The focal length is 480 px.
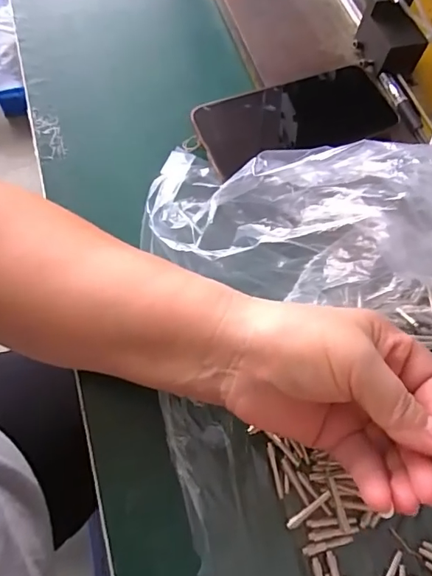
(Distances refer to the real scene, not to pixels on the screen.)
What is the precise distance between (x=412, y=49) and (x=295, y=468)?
341mm

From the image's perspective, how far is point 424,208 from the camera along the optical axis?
12.72 inches

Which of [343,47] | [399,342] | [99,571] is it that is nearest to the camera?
[399,342]

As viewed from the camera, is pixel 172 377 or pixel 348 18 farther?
pixel 348 18

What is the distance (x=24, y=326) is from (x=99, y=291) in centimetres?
5.2

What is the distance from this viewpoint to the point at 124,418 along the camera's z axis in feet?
1.01

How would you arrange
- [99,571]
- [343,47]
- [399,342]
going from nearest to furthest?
[399,342] → [343,47] → [99,571]

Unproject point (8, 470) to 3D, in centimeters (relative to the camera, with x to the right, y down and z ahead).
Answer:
(-16.8, 14.5, 44.5)

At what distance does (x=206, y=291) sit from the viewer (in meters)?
0.26

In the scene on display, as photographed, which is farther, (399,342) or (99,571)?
(99,571)

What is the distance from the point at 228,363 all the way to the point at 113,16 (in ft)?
1.17

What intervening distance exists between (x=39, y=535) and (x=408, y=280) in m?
0.36

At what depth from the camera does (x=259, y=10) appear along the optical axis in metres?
0.43

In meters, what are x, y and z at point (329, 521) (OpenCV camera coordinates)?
(0.065, 0.128, 0.289)

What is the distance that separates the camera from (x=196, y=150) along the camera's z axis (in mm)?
369

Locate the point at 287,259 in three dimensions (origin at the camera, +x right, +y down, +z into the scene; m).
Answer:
(0.052, -0.022, 0.343)

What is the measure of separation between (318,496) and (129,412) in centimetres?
12.1

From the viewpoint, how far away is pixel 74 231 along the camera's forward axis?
0.950ft

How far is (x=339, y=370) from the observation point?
228 millimetres

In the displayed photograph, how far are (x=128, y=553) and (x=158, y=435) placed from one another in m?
0.06

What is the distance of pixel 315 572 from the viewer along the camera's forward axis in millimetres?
278

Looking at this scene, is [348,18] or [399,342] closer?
[399,342]

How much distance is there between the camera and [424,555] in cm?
28.5
